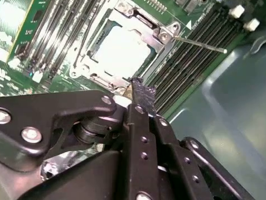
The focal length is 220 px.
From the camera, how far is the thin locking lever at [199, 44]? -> about 8.5 in
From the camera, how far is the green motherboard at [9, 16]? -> about 7.6 in
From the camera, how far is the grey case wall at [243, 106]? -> about 7.3 in
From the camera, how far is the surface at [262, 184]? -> about 5.4 in
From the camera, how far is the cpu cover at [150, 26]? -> about 8.0 in
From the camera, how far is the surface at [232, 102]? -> about 7.9 in
